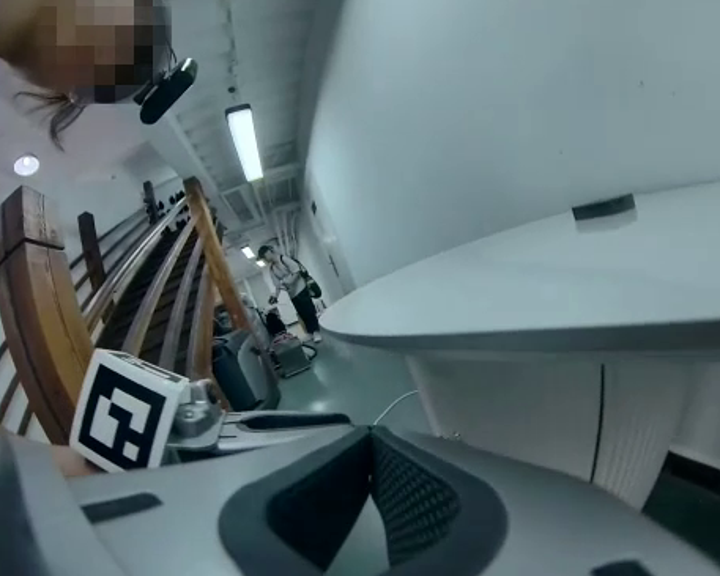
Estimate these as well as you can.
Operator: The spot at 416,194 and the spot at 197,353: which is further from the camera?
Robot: It would be the spot at 197,353.
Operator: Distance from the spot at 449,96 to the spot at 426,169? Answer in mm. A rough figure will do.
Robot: approx 324 millimetres
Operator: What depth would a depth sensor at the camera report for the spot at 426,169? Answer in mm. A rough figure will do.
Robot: 970 millimetres from the camera.
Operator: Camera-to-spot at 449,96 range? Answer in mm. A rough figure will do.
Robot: I'd say 683 millimetres.
